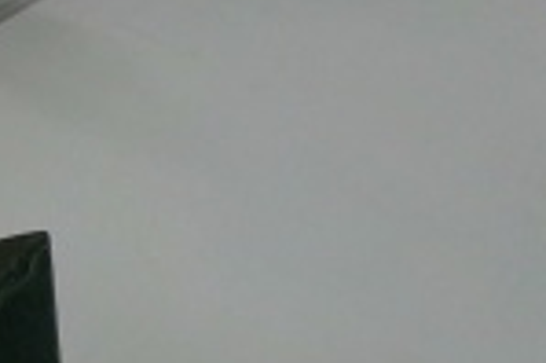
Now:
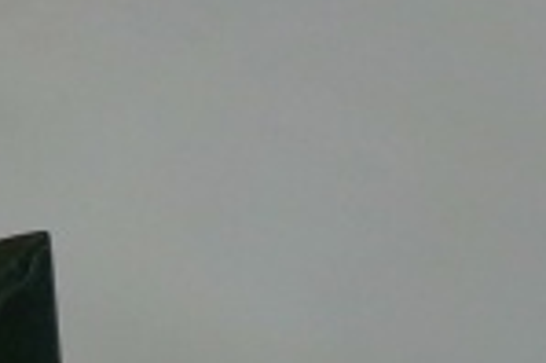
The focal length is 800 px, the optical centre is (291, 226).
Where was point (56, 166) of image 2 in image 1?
[124, 217]
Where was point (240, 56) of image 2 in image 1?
[305, 107]
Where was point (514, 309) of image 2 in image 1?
out of view
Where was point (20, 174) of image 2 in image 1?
[88, 224]
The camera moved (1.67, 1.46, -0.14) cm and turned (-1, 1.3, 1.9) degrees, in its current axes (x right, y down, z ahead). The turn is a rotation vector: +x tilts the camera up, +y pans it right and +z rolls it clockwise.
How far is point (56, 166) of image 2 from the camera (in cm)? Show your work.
In image 1: (124, 217)
Lens distortion: small
With the camera's turn undone = (124, 217) rotated by (1, -1.3, -1.9) degrees = (104, 209)
Parallax in x = 104 − 56 = 48 px
Pixels from centre = 104 − 291 = -187 px
Depth = (focal length × move right − pixels from centre × move ahead) ÷ parallax = (800 × 1.67 − (-187) × (-0.14)) ÷ 48 = (1336 − 26.18) ÷ 48 = 1309.82 ÷ 48 = 27.3 cm
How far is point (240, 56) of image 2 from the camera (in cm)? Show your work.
In image 1: (305, 107)
Lens distortion: small
With the camera's turn undone = (305, 107) rotated by (1, -1.3, -1.9) degrees = (283, 93)
Parallax in x = 283 − 240 = 43 px
Pixels from centre = 283 − 291 = -8 px
Depth = (focal length × move right − pixels from centre × move ahead) ÷ parallax = (800 × 1.67 − (-8) × (-0.14)) ÷ 43 = (1336 − 1.12) ÷ 43 = 1334.88 ÷ 43 = 31.0 cm
